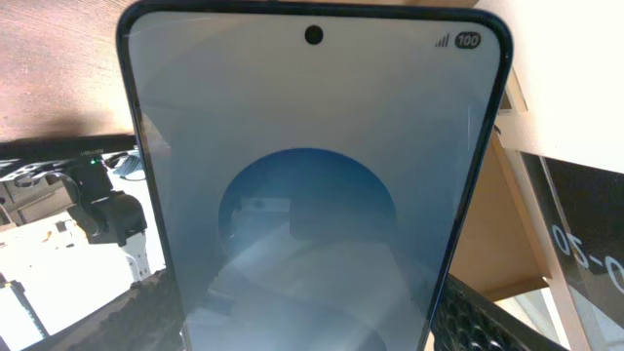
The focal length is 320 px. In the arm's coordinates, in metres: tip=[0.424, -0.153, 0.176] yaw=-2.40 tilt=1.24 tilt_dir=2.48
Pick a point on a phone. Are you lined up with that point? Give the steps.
Phone: pixel (313, 106)
Where the gripper would land if lowered vertically: (309, 288)
Error right in the picture ≈ 0.022 m
Error up in the picture ≈ 0.024 m
Picture right, in the arm's axes = (cos(yaw), sin(yaw)) = (cos(-2.40), sin(-2.40)) = (-0.737, -0.675)
Picture up, in the arm's axes = (-sin(yaw), cos(yaw)) = (0.675, -0.737)
Move = error right × picture right + error up × picture up = 0.022 × (-0.737, -0.675) + 0.024 × (0.675, -0.737) = (0.000, -0.033) m
Target = tip + move = (0.424, -0.153) + (0.000, -0.033) = (0.424, -0.186) m
Length of the move = √(0.000² + (-0.033)²) = 0.033 m
Lined up (within 0.02 m)? 0.033 ≥ 0.02, so no
